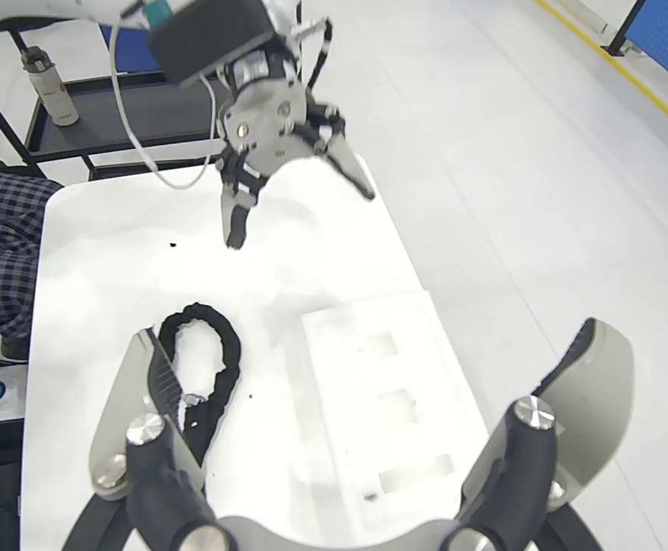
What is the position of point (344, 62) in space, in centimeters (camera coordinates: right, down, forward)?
(5.4, -118.7, 207.5)

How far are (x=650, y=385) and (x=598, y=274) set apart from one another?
471 mm

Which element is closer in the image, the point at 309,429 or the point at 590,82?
the point at 309,429

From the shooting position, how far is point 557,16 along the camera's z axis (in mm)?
2756

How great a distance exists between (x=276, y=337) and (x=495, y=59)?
8.220 ft

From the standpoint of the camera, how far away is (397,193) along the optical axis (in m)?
1.552

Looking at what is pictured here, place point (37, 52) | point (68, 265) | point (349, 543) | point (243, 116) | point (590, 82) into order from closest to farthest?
point (243, 116)
point (349, 543)
point (68, 265)
point (37, 52)
point (590, 82)

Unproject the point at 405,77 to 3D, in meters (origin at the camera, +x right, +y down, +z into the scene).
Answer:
(0.392, -1.104, 2.043)

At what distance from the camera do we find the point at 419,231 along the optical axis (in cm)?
144.8

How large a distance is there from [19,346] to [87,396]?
1.519 ft

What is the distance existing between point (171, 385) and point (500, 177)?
182.4 cm

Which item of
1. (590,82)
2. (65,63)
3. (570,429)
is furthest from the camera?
(590,82)

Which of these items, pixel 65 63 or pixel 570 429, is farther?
pixel 65 63

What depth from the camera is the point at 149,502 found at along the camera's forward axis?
66mm

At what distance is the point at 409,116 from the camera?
6.074 ft

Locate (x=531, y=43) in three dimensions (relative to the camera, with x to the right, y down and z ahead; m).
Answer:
(1.358, -1.612, 2.443)

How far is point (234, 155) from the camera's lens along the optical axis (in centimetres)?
30.7

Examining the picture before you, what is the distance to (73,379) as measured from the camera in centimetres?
48.6

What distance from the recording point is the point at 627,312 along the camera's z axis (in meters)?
1.298

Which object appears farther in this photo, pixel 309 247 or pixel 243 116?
pixel 309 247

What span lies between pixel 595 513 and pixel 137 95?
6.332ft

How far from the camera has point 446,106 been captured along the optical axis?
192.3 centimetres

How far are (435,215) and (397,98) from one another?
0.802m
